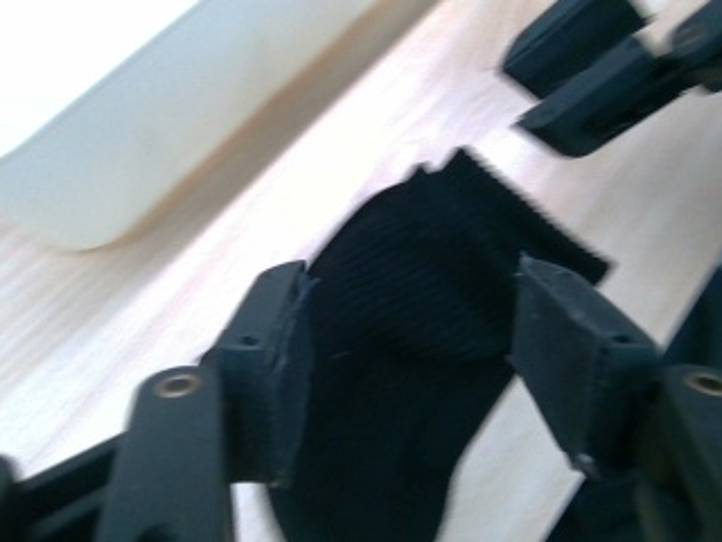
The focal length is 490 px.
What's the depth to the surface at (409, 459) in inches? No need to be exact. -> roughly 7 in
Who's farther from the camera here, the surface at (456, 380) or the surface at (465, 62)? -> the surface at (465, 62)
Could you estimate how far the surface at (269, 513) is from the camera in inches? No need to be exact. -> roughly 7 in
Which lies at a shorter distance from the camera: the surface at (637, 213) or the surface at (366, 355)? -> the surface at (366, 355)
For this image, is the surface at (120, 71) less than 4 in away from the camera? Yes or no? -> no
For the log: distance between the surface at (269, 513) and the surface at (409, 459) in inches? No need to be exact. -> roughly 2 in
